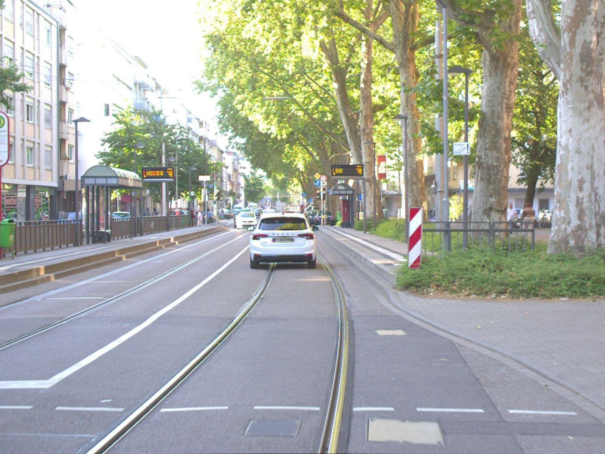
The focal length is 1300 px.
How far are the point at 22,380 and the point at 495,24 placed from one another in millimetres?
21031

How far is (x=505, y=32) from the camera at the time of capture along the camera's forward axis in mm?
30321

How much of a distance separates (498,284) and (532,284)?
23.2 inches

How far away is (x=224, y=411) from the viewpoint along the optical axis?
980 cm

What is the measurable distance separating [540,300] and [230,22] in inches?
2066

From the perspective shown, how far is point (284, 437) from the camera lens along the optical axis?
8764 mm

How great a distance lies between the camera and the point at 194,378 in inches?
464

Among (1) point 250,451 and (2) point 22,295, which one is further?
(2) point 22,295

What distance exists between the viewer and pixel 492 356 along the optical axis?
1373 centimetres

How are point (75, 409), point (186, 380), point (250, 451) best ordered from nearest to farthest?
1. point (250, 451)
2. point (75, 409)
3. point (186, 380)

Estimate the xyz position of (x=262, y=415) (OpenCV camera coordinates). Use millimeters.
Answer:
(-296, 1377, 9518)

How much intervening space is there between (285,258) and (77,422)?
23.2 m

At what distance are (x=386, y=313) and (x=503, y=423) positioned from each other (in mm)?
9317

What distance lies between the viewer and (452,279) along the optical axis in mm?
20780

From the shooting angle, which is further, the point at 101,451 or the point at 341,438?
the point at 341,438

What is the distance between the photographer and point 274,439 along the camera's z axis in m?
8.61

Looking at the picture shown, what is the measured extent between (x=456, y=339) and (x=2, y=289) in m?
9.77

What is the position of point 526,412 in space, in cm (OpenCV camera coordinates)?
(171, 140, 992)

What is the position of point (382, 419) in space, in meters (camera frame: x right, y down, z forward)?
(0.58, 1.40, 9.47)

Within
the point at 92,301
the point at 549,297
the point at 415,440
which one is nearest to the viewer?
the point at 415,440

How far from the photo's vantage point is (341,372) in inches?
478

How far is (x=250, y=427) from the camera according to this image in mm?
8983
